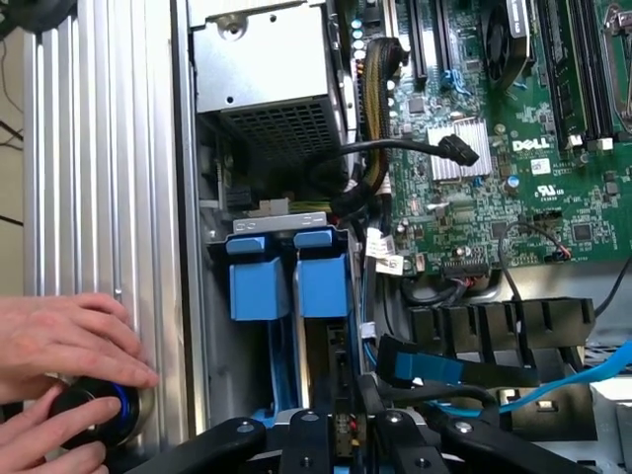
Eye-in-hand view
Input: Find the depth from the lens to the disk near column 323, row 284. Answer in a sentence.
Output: The z-distance from the camera to the disk near column 323, row 284 is 0.178 m.
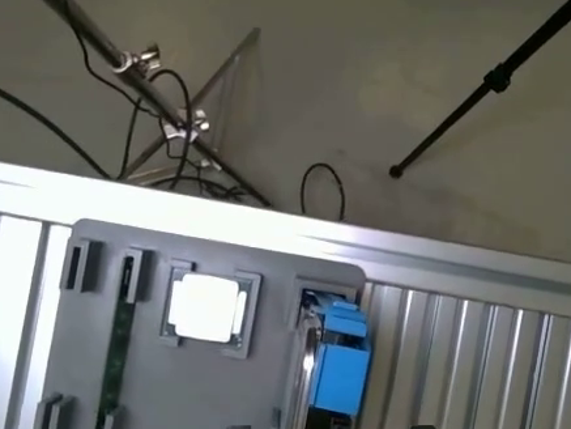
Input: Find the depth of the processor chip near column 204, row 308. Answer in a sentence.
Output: The z-distance from the camera to the processor chip near column 204, row 308 is 0.339 m.
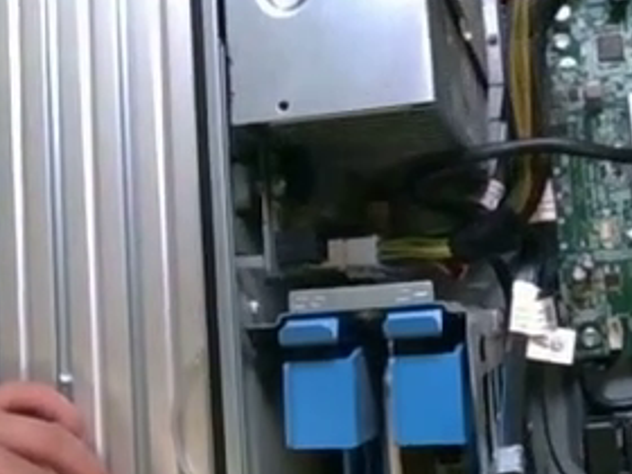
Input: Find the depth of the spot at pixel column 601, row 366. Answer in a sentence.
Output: The z-distance from the camera to the spot at pixel column 601, row 366 is 0.382 m.
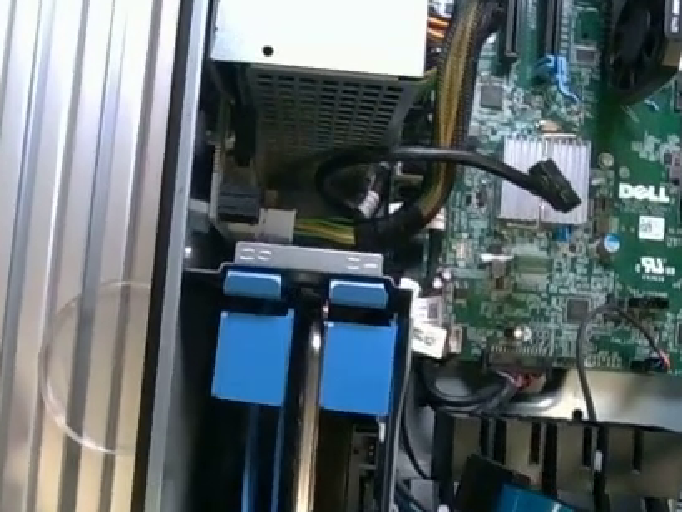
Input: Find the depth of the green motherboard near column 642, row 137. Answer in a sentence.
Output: The z-distance from the camera to the green motherboard near column 642, row 137 is 0.356 m.
